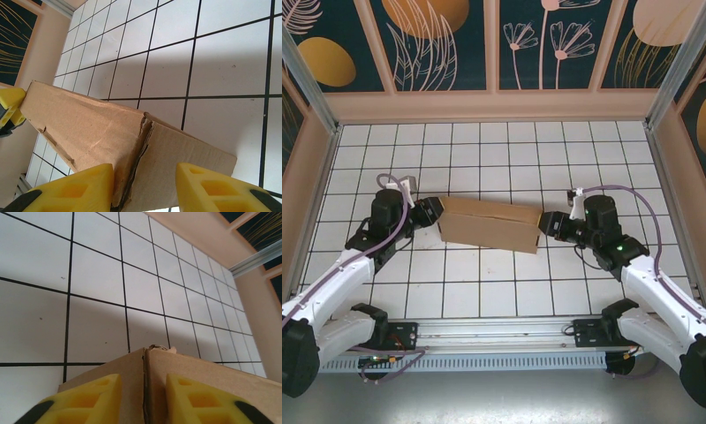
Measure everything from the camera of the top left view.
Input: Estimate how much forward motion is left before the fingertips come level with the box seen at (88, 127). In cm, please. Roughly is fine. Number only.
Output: 4
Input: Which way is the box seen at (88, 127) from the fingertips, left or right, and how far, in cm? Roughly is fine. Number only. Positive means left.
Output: 4
